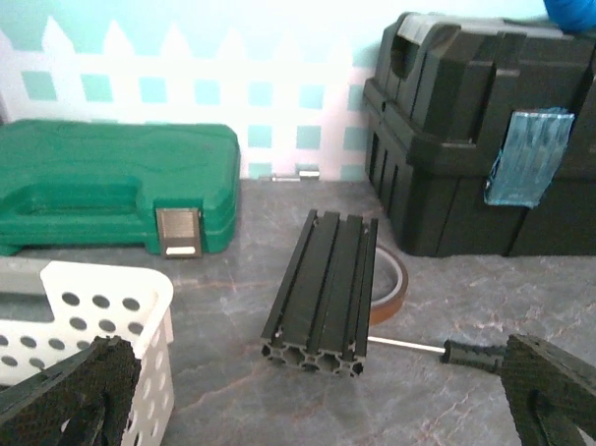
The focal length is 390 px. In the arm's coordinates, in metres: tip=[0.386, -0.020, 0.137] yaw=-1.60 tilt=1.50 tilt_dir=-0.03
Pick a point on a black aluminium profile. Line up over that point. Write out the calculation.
Black aluminium profile: pixel (316, 329)
Where the gripper would land: below the image
Gap right in the image ≈ -0.001 m
Gap up in the image ≈ 0.109 m
Image right, in the arm's axes = (cos(yaw), sin(yaw)) = (cos(-1.60), sin(-1.60)) = (-0.029, -1.000)
Image up, in the arm's axes = (-sin(yaw), cos(yaw)) = (1.000, -0.029)
Move = gap right × image right + gap up × image up = -0.001 × (-0.029, -1.000) + 0.109 × (1.000, -0.029) = (0.109, -0.002) m
New position = tip + move = (0.386, -0.020) + (0.109, -0.002) = (0.495, -0.022) m
Distance to move = √(0.109² + (-0.002)²) = 0.109 m
Already lined up (within 0.02 m)? 0.109 ≥ 0.02, so no
